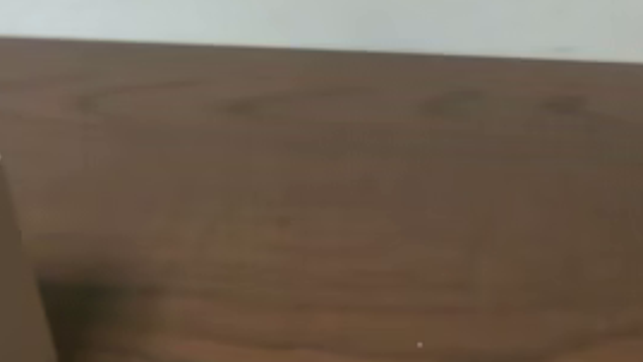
What is the depth value of point [536, 34] in cm? Digits only. Answer: 58
What distance is point [226, 25] from the camera at in cm? Digits only. Answer: 61
What is the depth value of point [603, 296] in cm? Digits only. Answer: 36
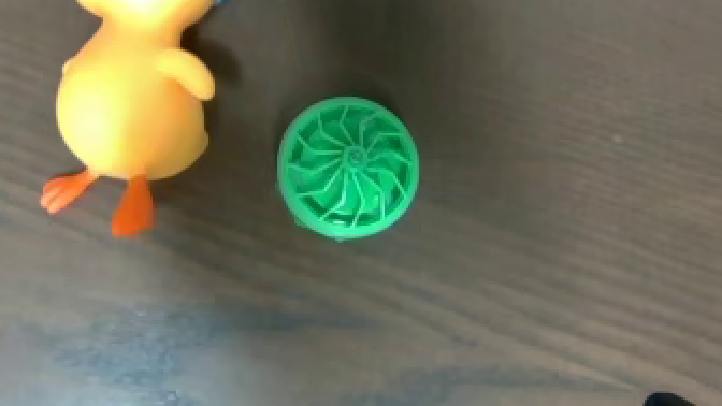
What is the depth value of point [151, 284] in cm? Digits only. Answer: 26
What distance is point [140, 162] from the camera at in cm? Digits only. Answer: 23
What is the depth value of point [344, 273] in cm? Digits only. Answer: 27
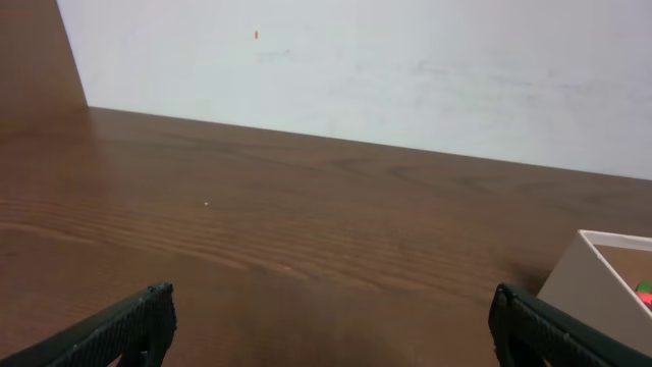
What is the depth value of point [283, 88] in cm? Digits only. Answer: 57
What distance is point [335, 104] from the camera at in cm? Digits only. Answer: 58
What is the depth value of point [258, 119] in cm? Digits only. Answer: 61
